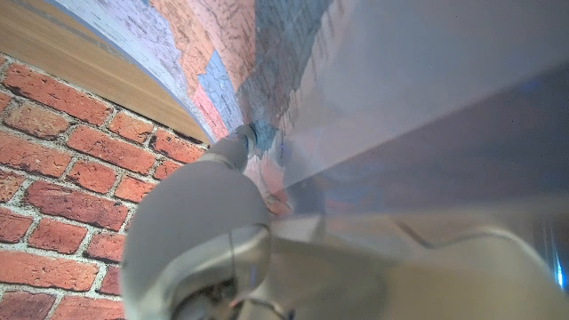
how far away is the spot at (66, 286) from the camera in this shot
About 17.5 inches.

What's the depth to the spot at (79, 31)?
About 11.5 inches.

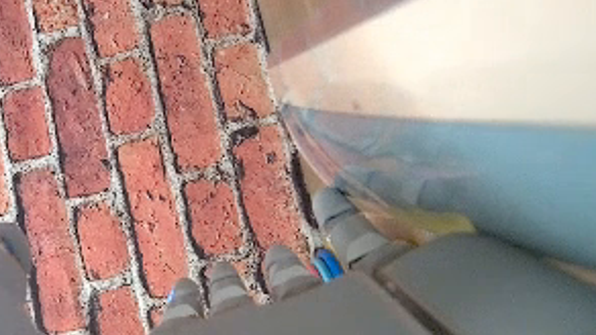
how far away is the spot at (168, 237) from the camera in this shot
About 20.4 inches.

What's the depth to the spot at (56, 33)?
About 20.6 inches.

